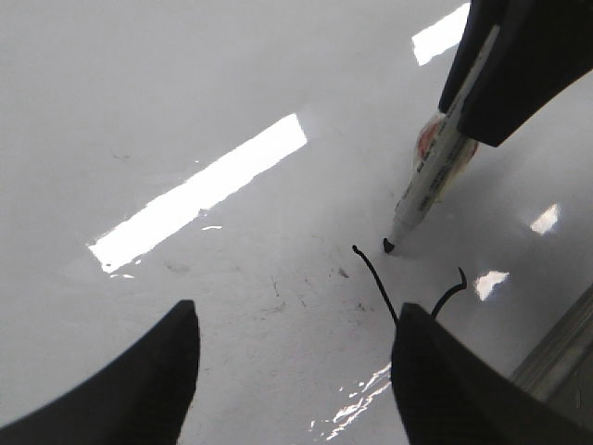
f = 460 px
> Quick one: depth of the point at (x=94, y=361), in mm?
Maybe 204 millimeters.
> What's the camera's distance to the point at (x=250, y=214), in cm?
24.8 centimeters or so.
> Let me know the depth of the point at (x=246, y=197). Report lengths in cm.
The depth is 25.2 centimeters.
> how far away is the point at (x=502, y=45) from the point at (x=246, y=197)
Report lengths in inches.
Straight line: 5.6 inches.
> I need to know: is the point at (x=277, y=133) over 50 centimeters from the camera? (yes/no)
no
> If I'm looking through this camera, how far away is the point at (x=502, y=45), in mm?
It's roughly 174 millimeters from the lens.
